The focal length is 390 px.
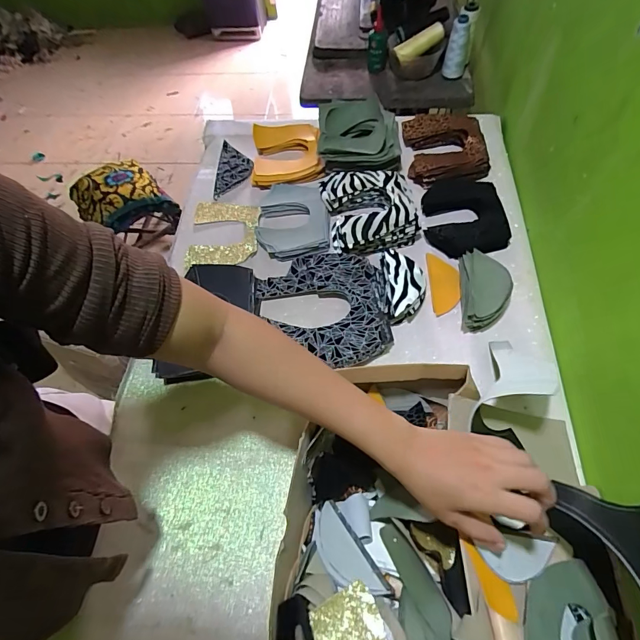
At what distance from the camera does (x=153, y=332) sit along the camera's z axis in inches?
11.22

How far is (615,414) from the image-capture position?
16.23 inches

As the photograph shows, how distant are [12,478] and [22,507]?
24 millimetres

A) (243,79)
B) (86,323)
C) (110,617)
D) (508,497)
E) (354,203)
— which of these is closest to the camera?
(86,323)

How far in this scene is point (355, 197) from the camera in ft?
2.16

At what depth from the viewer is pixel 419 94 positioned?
2.743 feet

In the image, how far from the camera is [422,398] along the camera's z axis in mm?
471

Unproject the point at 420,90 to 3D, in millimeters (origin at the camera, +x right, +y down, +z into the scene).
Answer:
(219, -498, 836)

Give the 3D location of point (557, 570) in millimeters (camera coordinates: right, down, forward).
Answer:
(224, 237, 364)

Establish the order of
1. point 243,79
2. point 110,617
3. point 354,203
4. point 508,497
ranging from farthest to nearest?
1. point 243,79
2. point 354,203
3. point 110,617
4. point 508,497

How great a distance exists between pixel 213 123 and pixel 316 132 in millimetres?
236

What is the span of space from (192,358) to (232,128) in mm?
677

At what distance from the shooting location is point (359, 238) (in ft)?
1.98

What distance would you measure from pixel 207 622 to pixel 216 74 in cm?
248.5

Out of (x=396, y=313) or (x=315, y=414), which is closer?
(x=315, y=414)

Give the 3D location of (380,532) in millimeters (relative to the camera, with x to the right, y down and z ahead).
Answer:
(66, 234, 424)

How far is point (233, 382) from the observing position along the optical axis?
346 mm

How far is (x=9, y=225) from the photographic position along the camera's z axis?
0.21 m

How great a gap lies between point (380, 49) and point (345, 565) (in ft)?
3.31

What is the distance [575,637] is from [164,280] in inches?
18.91

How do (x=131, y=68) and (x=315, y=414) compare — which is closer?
(x=315, y=414)

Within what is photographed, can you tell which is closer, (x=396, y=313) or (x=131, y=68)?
(x=396, y=313)

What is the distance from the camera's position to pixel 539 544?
37.4 centimetres
